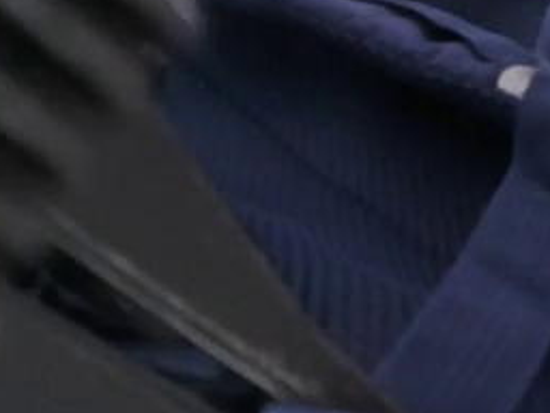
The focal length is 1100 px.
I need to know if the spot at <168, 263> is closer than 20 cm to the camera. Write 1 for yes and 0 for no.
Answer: 1
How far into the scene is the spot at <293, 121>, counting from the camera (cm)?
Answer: 30.3 cm
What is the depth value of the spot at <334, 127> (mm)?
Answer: 298 mm
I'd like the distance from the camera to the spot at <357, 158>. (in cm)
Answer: 28.9 cm
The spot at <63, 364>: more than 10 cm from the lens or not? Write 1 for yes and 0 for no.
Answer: 1
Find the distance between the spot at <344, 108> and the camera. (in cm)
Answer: 30.2 cm
